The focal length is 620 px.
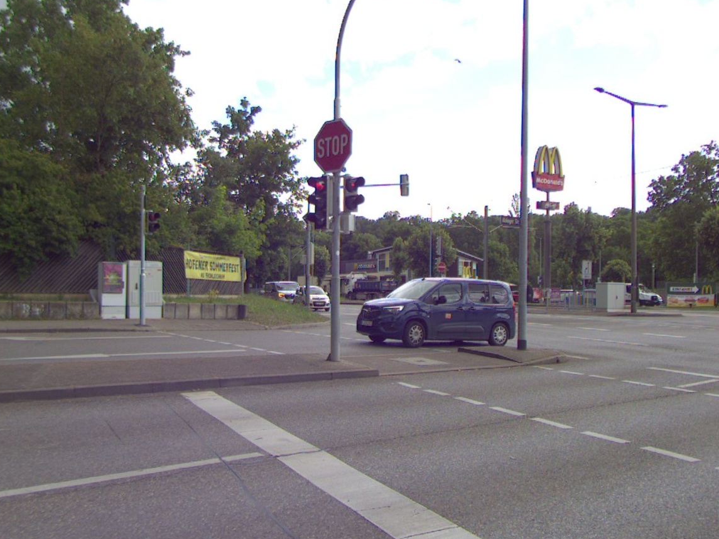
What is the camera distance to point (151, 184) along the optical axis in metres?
23.0

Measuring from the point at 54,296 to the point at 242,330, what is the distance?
619cm

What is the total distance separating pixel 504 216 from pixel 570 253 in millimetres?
48648

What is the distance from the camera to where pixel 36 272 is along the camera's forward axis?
18380 mm

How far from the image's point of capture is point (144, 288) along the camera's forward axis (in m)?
19.4

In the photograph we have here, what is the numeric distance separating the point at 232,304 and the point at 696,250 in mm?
59381

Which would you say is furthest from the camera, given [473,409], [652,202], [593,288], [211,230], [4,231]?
[652,202]

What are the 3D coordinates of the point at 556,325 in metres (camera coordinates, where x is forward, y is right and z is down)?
(22.57, 6.92, 1.95)

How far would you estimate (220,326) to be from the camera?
17.9 meters

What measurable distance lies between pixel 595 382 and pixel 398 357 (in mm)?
3552

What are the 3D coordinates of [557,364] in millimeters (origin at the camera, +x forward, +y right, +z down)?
(12712, 3936, 1831)

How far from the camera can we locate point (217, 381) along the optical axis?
859 centimetres

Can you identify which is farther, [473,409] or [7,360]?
[7,360]

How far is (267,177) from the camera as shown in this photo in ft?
132

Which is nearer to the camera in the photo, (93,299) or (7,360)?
(7,360)

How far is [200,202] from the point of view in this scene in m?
26.6

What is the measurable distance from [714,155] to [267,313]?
191 feet

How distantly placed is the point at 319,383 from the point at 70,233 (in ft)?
40.0

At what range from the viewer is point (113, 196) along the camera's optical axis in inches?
800

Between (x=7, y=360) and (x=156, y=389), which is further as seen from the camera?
(x=7, y=360)

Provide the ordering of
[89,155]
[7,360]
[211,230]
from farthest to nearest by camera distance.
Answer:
[211,230] > [89,155] > [7,360]

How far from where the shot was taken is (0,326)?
14.6 metres

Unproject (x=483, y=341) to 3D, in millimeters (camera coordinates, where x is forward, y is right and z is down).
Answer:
(14802, 2889, 1646)
